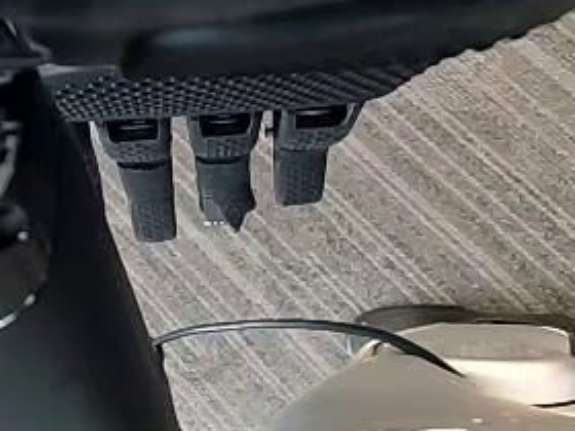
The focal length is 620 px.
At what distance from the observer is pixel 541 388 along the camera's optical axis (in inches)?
21.85

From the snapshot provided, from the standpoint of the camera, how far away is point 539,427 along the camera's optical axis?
5.40 inches

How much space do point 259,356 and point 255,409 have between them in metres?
0.052

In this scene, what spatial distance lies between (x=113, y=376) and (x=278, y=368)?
0.545m

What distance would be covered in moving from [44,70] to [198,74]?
1.04 inches

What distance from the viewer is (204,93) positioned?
11.0 cm

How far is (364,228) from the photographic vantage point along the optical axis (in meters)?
0.612

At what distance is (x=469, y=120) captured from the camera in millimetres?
610

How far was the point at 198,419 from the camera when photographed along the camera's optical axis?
0.597m

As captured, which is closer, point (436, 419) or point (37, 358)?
point (37, 358)

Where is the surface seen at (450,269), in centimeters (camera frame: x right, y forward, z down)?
(14.2, 60.4, 5.2)

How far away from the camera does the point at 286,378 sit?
23.08 inches

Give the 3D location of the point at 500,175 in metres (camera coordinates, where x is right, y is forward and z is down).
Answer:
(0.180, 0.605, -0.032)

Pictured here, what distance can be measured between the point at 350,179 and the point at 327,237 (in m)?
0.057

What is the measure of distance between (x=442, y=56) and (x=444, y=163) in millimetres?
556

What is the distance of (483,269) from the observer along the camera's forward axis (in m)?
0.602

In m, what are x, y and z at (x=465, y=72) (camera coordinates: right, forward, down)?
(0.150, 0.612, -0.122)

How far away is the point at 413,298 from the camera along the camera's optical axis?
0.606m

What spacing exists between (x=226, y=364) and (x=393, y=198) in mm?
220
